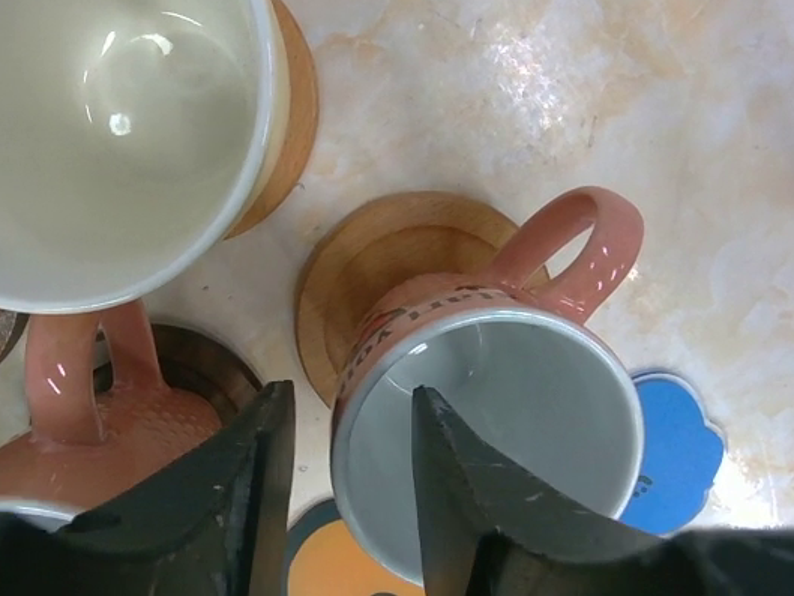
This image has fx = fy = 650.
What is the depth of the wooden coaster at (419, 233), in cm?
22.0
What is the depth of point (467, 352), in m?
0.220
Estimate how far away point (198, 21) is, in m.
0.201
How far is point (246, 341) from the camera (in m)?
0.230
